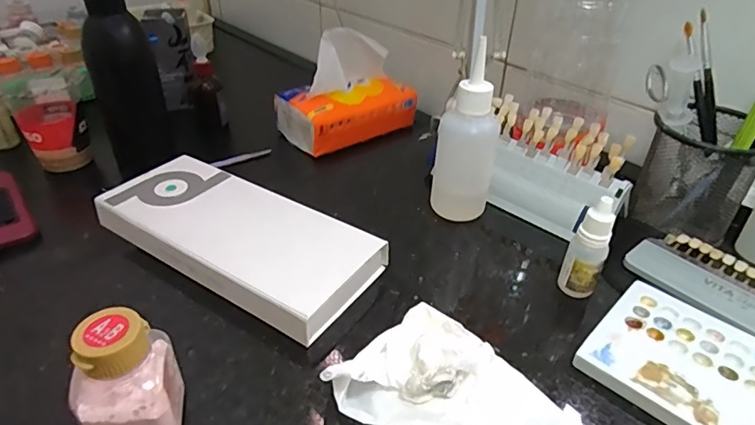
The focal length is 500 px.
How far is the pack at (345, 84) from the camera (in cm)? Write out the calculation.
Opposite edges: (280, 133), (412, 88)
Actual size ≈ 18.9 cm
Apparent size = √((412 - 280)² + (133 - 88)²) = 139 px
Distance = focal length · actual size / apparent size = 500 · 18.9 / 139 = 68.0 cm
